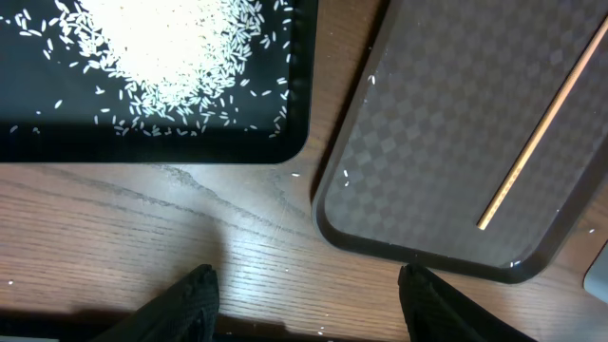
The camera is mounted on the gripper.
Depth check: which is nearer the camera, the spot at 592,188 or the spot at 506,72? the spot at 506,72
Give me the depth of the spot at 386,112. roughly 26.2 cm
Calculate the distance from the spot at 234,215 to the spot at 16,269. roughly 17.6 cm
Is the gap between the camera and the spot at 484,99 smaller than 20 cm? Return a boolean. false
What's the range from the camera to the spot at 234,215? roughly 26.8 cm
How far from the camera would you say the spot at 469,55 is? roughly 26.0 cm
